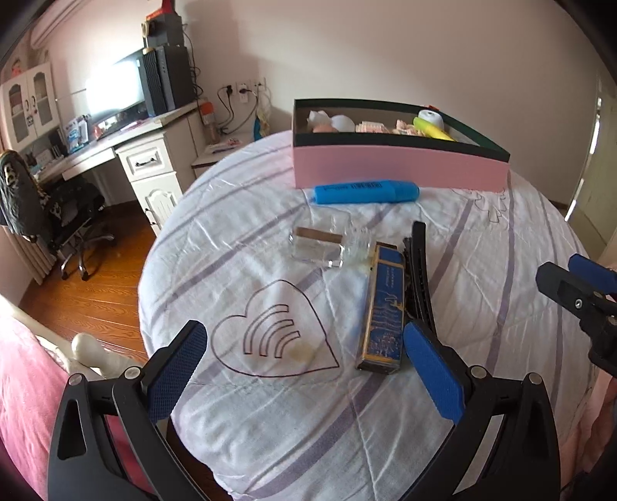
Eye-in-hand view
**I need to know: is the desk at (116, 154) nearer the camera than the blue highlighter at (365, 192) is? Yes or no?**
no

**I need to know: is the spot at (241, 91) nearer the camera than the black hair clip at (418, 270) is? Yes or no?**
no

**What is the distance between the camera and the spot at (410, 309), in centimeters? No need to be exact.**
Approximately 12 cm.

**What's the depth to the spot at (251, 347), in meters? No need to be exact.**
Somewhere near 0.12 m.

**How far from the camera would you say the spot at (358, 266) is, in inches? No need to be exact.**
It's about 6 in away.

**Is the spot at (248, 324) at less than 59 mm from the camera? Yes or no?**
no

